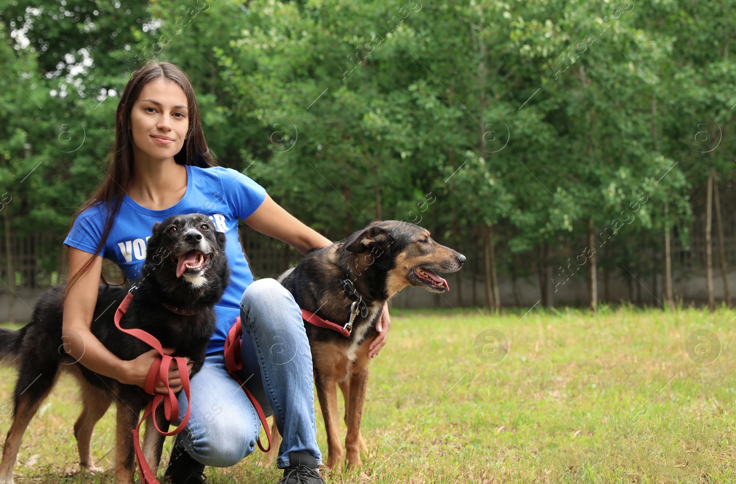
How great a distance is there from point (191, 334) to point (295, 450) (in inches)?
26.0

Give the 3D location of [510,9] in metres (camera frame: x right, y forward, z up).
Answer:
(2.27, 10.40, 3.70)

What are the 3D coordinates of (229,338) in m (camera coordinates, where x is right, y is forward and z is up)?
(-0.63, 3.02, -0.44)

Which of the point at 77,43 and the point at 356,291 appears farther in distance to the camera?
the point at 77,43

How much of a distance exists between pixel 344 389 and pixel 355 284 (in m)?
0.62

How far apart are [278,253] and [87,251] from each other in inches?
484

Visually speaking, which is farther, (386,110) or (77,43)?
(77,43)

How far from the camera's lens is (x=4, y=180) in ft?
45.1

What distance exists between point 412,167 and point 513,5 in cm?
324

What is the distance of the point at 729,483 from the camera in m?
2.79

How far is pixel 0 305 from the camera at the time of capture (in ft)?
51.6

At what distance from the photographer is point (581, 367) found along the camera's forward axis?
18.6ft

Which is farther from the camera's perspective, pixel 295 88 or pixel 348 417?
pixel 295 88

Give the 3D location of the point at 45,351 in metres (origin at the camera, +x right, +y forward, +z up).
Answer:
(-1.57, 3.25, -0.53)

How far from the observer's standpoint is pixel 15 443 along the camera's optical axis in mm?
3272

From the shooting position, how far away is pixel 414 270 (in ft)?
11.5

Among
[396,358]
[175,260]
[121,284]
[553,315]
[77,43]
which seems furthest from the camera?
[77,43]

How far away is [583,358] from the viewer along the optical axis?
19.5 ft

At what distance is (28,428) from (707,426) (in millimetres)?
4465

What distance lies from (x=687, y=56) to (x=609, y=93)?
2.20 m

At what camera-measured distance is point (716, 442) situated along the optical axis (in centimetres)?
329

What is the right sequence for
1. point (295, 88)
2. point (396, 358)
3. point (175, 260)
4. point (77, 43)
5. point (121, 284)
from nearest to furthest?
point (175, 260) < point (121, 284) < point (396, 358) < point (295, 88) < point (77, 43)

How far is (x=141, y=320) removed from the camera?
110 inches
